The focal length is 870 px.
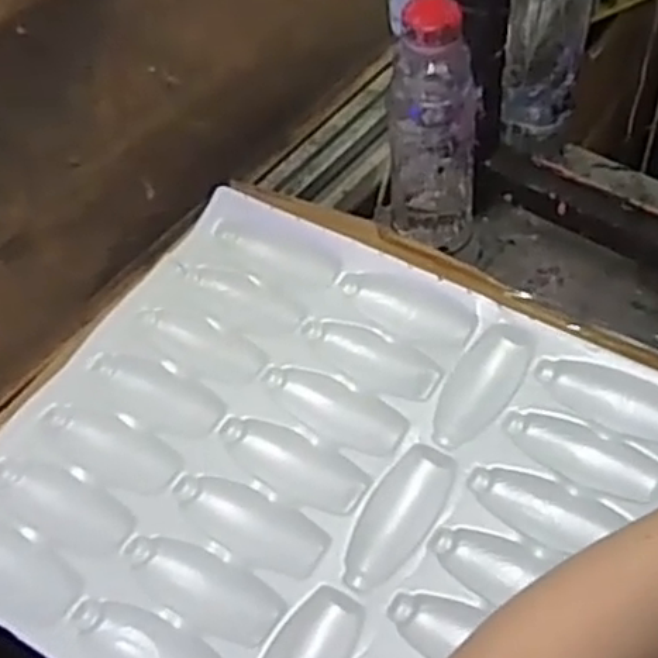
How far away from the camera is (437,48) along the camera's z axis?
1.942ft

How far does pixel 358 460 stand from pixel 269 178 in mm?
367

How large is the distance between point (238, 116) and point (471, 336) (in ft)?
1.326

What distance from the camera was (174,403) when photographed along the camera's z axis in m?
0.627

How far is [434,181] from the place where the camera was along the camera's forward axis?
66.2 cm

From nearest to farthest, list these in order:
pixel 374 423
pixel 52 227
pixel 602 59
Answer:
pixel 374 423, pixel 52 227, pixel 602 59

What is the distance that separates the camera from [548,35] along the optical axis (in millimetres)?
661

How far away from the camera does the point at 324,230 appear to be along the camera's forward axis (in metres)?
0.703

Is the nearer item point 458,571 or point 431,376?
point 458,571

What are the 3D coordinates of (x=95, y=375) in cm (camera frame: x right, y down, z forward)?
(-17.0, 3.7, 65.1)

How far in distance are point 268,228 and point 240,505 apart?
0.241m

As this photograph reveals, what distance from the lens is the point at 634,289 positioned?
0.687 m

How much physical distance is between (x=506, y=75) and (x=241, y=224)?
23.6 centimetres

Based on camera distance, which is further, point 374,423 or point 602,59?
point 602,59

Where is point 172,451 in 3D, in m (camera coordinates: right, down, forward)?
(-0.107, 0.086, 0.603)

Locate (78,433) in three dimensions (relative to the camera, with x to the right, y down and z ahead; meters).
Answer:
(-0.175, 0.075, 0.623)

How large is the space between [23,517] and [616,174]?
1.807 feet

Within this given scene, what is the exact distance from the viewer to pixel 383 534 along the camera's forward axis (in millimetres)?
550

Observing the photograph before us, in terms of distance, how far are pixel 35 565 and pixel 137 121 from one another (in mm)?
525

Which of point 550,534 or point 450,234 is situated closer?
point 550,534

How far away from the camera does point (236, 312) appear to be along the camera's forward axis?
677 millimetres

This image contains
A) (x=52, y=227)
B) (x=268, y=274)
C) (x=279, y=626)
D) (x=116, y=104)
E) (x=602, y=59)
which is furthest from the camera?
(x=602, y=59)

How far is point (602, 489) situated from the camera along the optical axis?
1.809ft
